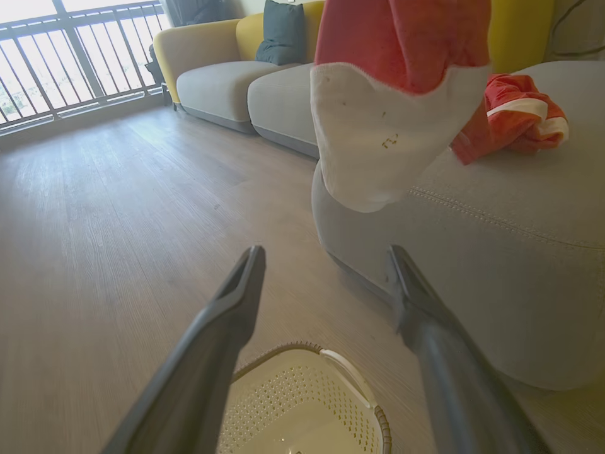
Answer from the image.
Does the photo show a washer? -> Nope.
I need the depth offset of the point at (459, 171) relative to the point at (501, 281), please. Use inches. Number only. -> 2.5
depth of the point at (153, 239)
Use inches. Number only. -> 45.3
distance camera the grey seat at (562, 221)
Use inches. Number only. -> 12.8
